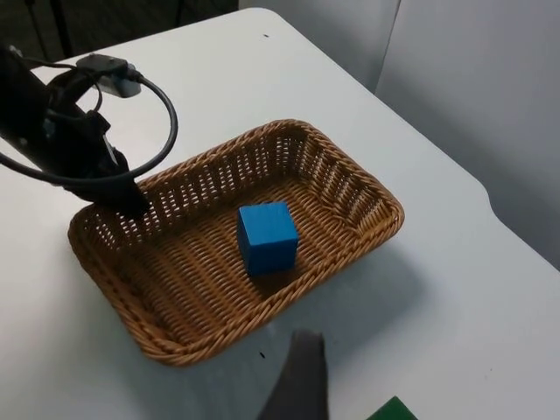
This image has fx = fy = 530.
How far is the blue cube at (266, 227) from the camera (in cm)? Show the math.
Real span ≈ 7.4 cm
Edge pixels: (263, 203), (273, 273)
Span in the image = √((273 − 263)² + (273 − 203)²) = 71 px
Distance = focal length × real span / span in the image = 530 × 7.4 / 71 = 55.2 cm
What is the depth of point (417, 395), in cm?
49.7
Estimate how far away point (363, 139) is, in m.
0.715
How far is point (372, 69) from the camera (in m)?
0.839
